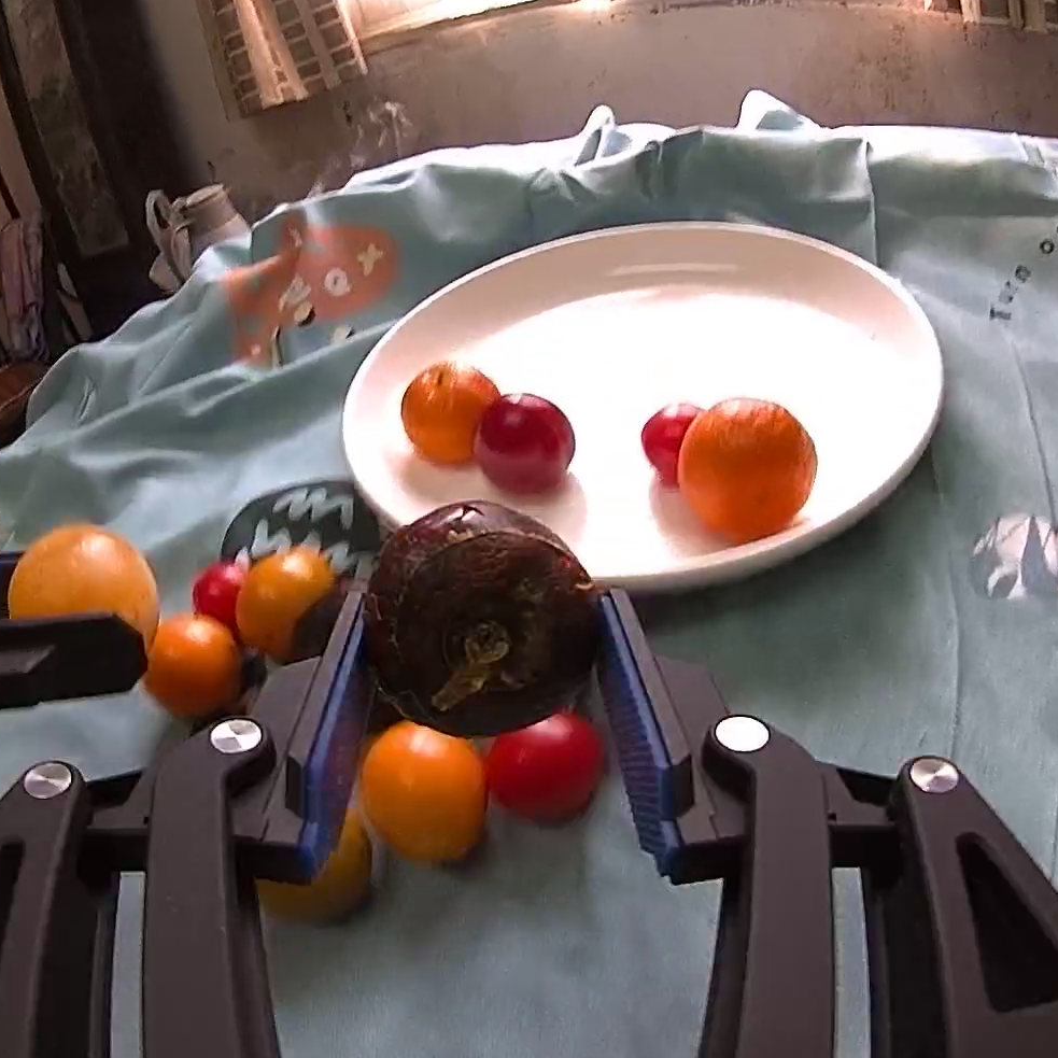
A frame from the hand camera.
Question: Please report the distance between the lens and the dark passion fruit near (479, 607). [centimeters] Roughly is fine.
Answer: 10 centimeters

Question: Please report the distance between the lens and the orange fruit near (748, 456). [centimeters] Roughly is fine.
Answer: 19 centimeters

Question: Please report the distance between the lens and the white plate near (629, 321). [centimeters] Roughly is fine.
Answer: 34 centimeters

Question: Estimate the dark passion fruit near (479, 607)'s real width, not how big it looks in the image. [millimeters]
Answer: 39 millimeters

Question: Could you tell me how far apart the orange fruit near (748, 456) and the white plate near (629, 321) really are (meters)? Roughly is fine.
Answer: 0.17 meters

